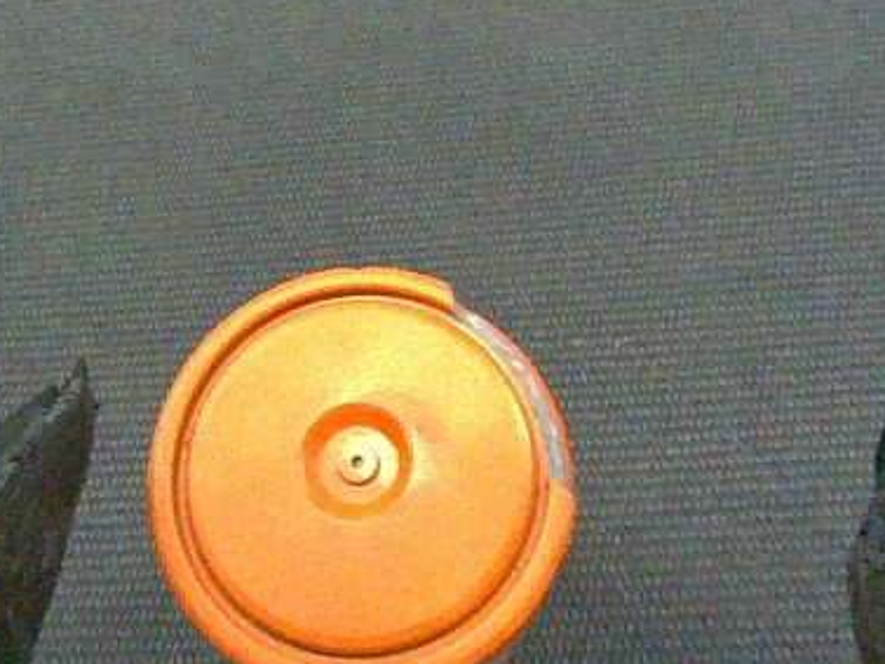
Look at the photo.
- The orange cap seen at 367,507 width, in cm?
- Roughly 4.4 cm
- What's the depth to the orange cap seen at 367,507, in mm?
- Roughly 97 mm
